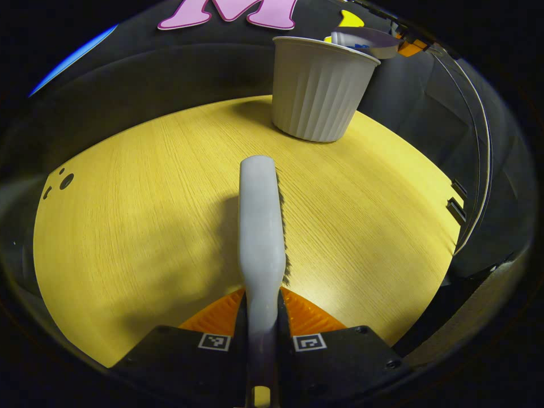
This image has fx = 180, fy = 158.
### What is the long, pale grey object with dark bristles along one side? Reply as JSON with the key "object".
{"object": "brush"}

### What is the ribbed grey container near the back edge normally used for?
Holding rubbish or other items

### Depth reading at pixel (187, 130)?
11.5 inches.

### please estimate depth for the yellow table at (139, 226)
6.8 inches.

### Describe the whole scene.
A gripper with orange fingers holds a pale grey brush above a yellow wood-grain table. A ribbed grey bin with some items in its top stands near the far edge. Behind it is a dark backdrop with a pink letter M on it.

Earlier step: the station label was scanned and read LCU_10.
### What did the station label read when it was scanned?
The station label read LCU_10.

